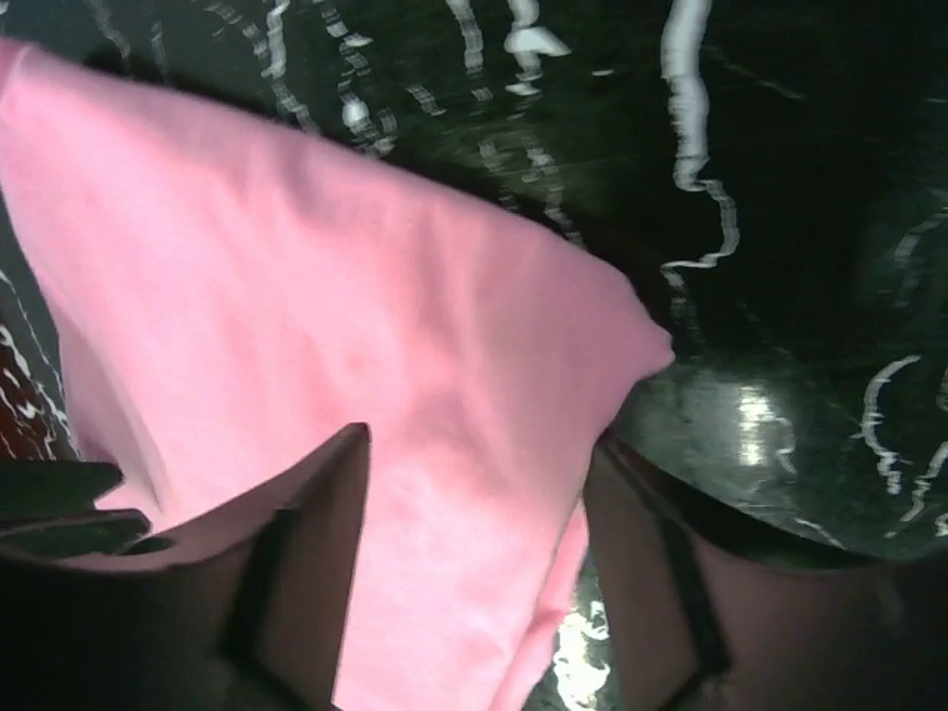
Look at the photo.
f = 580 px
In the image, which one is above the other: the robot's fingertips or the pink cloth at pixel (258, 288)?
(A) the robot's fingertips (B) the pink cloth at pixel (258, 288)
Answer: (B) the pink cloth at pixel (258, 288)
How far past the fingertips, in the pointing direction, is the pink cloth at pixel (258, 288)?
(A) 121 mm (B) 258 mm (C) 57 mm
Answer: (C) 57 mm
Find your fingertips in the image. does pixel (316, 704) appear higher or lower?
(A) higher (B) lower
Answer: (B) lower
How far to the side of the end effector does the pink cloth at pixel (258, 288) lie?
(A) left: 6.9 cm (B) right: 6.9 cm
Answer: (A) left: 6.9 cm
